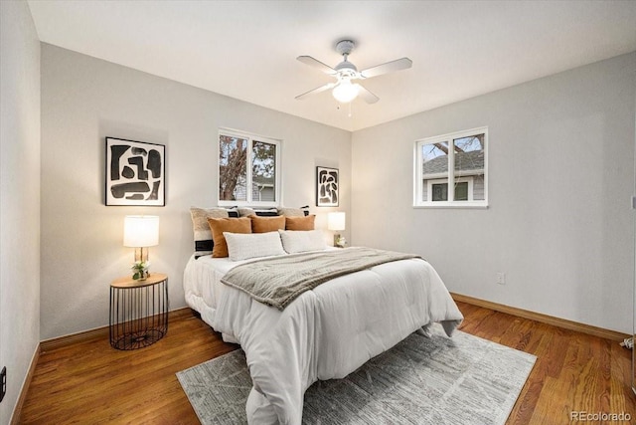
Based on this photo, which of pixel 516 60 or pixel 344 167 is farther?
pixel 344 167

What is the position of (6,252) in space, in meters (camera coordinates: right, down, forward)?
(-1.64, 0.21, 1.44)

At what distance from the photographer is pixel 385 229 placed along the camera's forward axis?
14.6ft

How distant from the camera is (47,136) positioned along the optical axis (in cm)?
234

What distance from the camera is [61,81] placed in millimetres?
2408

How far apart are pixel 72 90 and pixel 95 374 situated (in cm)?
239

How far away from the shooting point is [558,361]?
7.11 feet

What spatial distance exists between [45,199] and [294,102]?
2.77 metres

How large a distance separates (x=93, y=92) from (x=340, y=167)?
337cm

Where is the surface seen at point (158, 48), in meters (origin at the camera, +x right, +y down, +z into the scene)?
(-1.41, -1.45, 2.43)

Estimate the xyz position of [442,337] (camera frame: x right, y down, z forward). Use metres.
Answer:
(1.15, 1.16, 2.53)

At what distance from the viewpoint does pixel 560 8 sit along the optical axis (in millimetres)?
1933

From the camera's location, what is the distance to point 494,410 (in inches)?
64.4

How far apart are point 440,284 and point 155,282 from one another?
8.33ft

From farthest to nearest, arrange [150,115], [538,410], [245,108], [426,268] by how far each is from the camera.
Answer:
[245,108] → [150,115] → [426,268] → [538,410]

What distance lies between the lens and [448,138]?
3.79 metres

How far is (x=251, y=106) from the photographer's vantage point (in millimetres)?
3682

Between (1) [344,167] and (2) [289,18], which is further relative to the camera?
(1) [344,167]

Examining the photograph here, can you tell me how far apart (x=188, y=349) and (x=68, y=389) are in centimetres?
76

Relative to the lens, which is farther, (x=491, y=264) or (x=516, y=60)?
(x=491, y=264)

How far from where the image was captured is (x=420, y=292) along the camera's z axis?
226 cm

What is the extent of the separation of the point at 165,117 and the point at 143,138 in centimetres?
34

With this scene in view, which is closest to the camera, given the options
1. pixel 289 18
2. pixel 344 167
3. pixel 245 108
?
pixel 289 18
